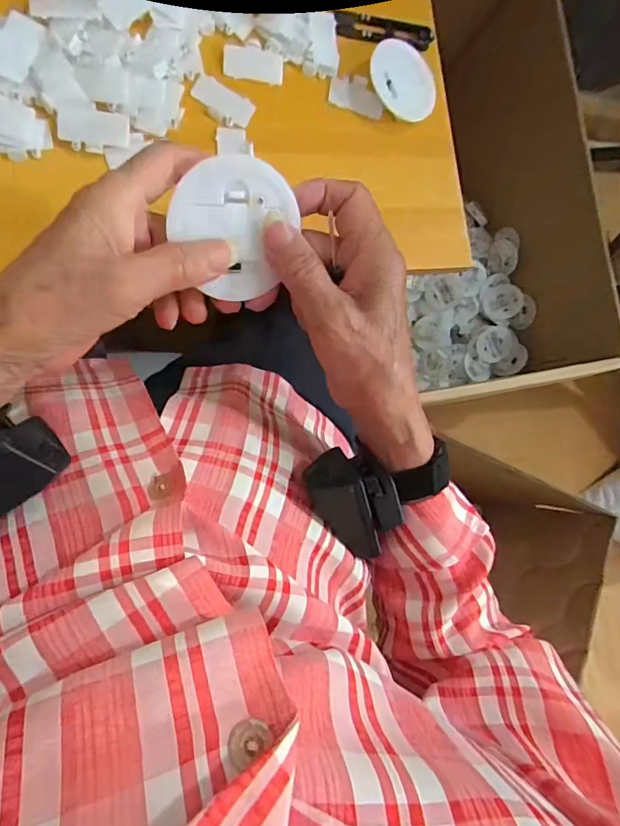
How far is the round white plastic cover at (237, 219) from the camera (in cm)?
23.2
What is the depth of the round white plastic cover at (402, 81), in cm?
38.2
